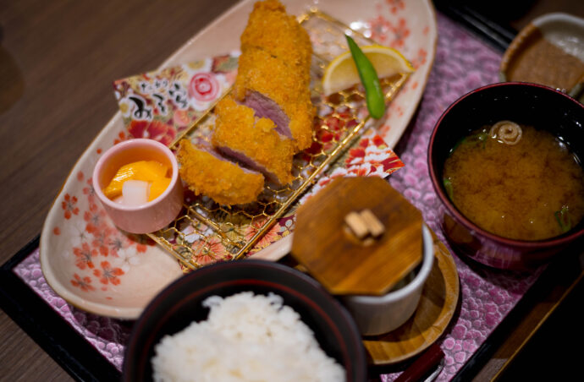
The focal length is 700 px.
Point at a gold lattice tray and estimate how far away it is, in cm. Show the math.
Location: (328, 138)
Edges: (186, 267), (371, 41)
Apparent size = √((371 - 186)² + (267 - 41)²) = 292 px
Actual size ≈ 20.4 cm
Distance from the camera = focal length · actual size / apparent size = 700 · 20.4 / 292 = 48.9 cm
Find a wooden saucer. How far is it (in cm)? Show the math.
Location: (422, 317)
Edges: (385, 364), (454, 264)
Apparent size = √((454 - 385)² + (364 - 264)²) = 121 px
Actual size ≈ 7.4 cm
Distance from the camera = focal length · actual size / apparent size = 700 · 7.4 / 121 = 42.8 cm
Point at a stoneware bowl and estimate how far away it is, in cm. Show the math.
Location: (394, 299)
Edges: (360, 332), (433, 247)
Apparent size = √((433 - 360)² + (332 - 247)²) = 112 px
Actual size ≈ 6.3 cm
Distance from the camera = focal length · actual size / apparent size = 700 · 6.3 / 112 = 39.4 cm
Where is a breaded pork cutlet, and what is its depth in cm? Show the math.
Location: (276, 95)
Edges: (242, 53), (311, 142)
Apparent size = √((311 - 242)² + (142 - 53)²) = 113 px
Actual size ≈ 7.7 cm
Distance from the camera = focal length · actual size / apparent size = 700 · 7.7 / 113 = 47.7 cm
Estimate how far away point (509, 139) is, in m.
0.46
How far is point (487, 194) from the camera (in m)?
0.45
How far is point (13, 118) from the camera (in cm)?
54.8
